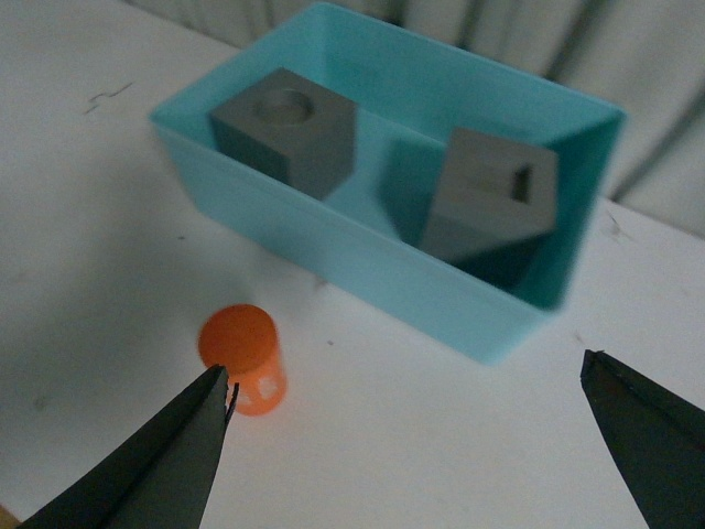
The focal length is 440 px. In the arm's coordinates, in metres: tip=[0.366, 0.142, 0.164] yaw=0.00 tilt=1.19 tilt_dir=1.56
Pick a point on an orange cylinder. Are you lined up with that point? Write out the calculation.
Orange cylinder: at (238, 338)
Where the gripper would land, going straight down: (343, 523)
Gap right in the image ≈ -0.067 m
Gap up in the image ≈ 0.079 m
Image right, in the arm's axes = (cos(yaw), sin(yaw)) = (cos(0.00), sin(0.00)) = (1.000, 0.000)
Image up, in the arm's axes = (-sin(yaw), cos(yaw)) = (0.000, 1.000)
Move = gap right * image right + gap up * image up = -0.067 * (1.000, 0.000) + 0.079 * (0.000, 1.000) = (-0.067, 0.079) m
New position = tip + move = (0.366, 0.142) + (-0.067, 0.079) = (0.299, 0.221) m
Length of the move = sqrt((-0.067)^2 + 0.079^2) = 0.104 m
Lined up (within 0.02 m)? 0.104 >= 0.02, so no
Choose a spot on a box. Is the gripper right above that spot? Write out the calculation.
Box: at (416, 87)
Where the gripper would land, going straight down: (343, 523)
Gap right in the image ≈ 0.060 m
Gap up in the image ≈ 0.377 m
Image right, in the arm's axes = (cos(yaw), sin(yaw)) = (cos(0.00), sin(0.00)) = (1.000, 0.000)
Image up, in the arm's axes = (-sin(yaw), cos(yaw)) = (0.000, 1.000)
Move = gap right * image right + gap up * image up = 0.060 * (1.000, 0.000) + 0.377 * (0.000, 1.000) = (0.060, 0.377) m
New position = tip + move = (0.366, 0.142) + (0.060, 0.377) = (0.426, 0.519) m
Length of the move = sqrt(0.060^2 + 0.377^2) = 0.382 m
Lined up (within 0.02 m)? 0.382 >= 0.02, so no
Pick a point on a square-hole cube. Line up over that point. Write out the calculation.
Square-hole cube: at (288, 127)
Where the gripper would land, going straight down: (343, 523)
Gap right in the image ≈ -0.057 m
Gap up in the image ≈ 0.263 m
Image right, in the arm's axes = (cos(yaw), sin(yaw)) = (cos(0.00), sin(0.00)) = (1.000, 0.000)
Image up, in the arm's axes = (-sin(yaw), cos(yaw)) = (0.000, 1.000)
Move = gap right * image right + gap up * image up = -0.057 * (1.000, 0.000) + 0.263 * (0.000, 1.000) = (-0.057, 0.263) m
New position = tip + move = (0.366, 0.142) + (-0.057, 0.263) = (0.309, 0.405) m
Length of the move = sqrt((-0.057)^2 + 0.263^2) = 0.269 m
Lined up to begin with (within 0.02 m)? 0.269 >= 0.02, so no
